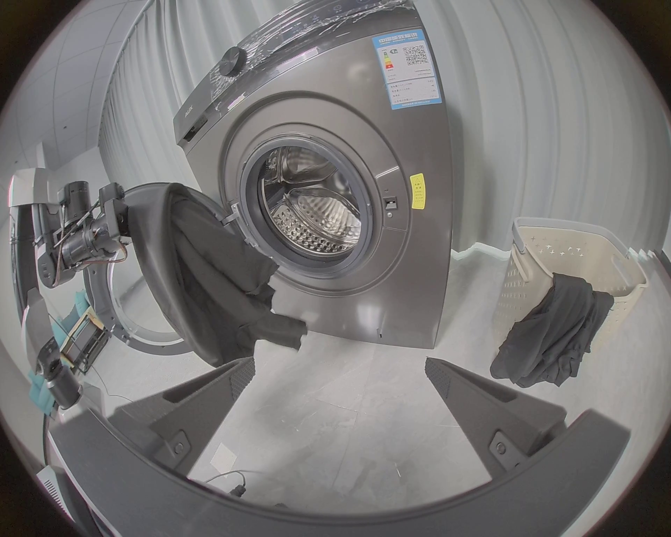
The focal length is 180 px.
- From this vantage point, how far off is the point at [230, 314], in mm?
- The point at [230, 314] sits about 290 millimeters away.
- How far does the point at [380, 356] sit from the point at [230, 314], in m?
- roughly 0.462 meters
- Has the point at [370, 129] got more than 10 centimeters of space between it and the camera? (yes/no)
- Yes
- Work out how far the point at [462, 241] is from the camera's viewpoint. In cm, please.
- Maybe 74.6 centimeters.
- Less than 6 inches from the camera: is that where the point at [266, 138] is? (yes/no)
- No
